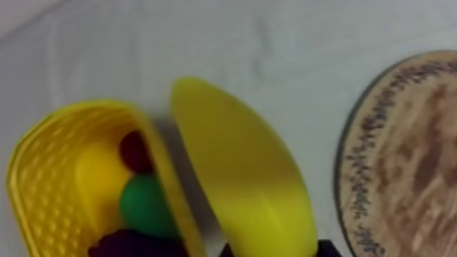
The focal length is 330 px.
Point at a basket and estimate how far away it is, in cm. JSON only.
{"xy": [32, 155], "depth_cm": 28.2}
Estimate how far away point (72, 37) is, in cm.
36.7
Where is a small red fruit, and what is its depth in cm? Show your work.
Position in the image: (135, 149)
Opposite edges: (128, 133), (140, 173)
Size in the image = √((140 − 128)² + (173 − 133)²) = 42 px
Actual size ≈ 4.4 cm
Depth = focal length × actual size / size in the image = 330 × 4.4 / 42 = 34.6 cm
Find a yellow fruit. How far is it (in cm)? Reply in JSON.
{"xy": [98, 177], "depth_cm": 35.8}
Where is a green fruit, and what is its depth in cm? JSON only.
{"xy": [145, 204], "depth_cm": 32.1}
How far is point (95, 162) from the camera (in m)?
0.355
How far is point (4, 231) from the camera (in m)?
0.380
